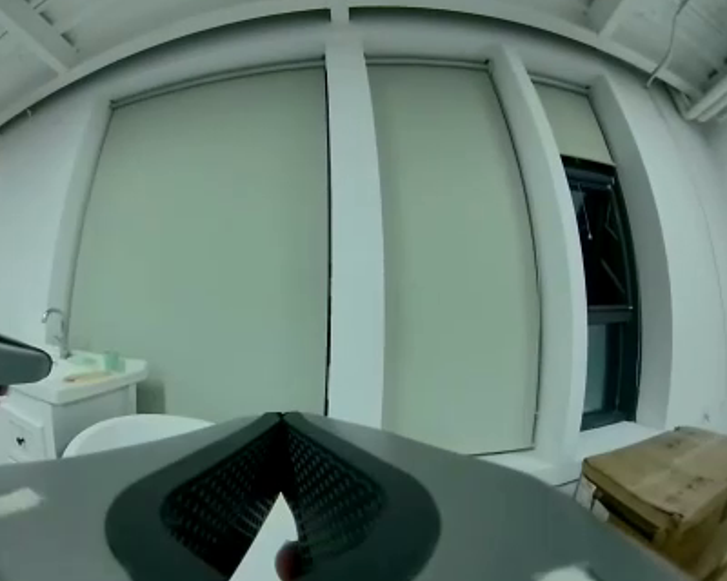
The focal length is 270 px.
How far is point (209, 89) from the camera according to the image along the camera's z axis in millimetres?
1195

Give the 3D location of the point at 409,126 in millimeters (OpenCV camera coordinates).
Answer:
(264, -812, 1278)

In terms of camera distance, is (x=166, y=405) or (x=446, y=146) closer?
(x=166, y=405)

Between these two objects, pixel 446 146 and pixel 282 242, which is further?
pixel 446 146

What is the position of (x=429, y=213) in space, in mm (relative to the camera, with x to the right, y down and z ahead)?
(305, -342, 1235)

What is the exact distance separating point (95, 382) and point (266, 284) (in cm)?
76.8

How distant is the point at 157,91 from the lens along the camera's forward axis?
113.0cm

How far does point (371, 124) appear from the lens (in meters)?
1.121

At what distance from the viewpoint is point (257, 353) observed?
1089 mm

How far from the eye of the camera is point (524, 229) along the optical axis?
1.274 metres

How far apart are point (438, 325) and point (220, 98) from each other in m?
1.640

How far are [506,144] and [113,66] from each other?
7.940 ft

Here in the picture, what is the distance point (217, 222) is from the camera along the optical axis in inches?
44.31

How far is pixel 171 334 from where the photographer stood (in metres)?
1.051

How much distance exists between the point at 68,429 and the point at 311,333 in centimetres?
95.9

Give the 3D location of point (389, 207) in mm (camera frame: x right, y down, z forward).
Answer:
(126, -367, 1220)

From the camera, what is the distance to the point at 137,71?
38.23 inches

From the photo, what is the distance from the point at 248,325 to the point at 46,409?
812mm

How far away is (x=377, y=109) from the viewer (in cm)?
127.4

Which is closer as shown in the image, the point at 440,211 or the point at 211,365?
the point at 211,365

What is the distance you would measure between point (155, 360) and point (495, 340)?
5.121 feet
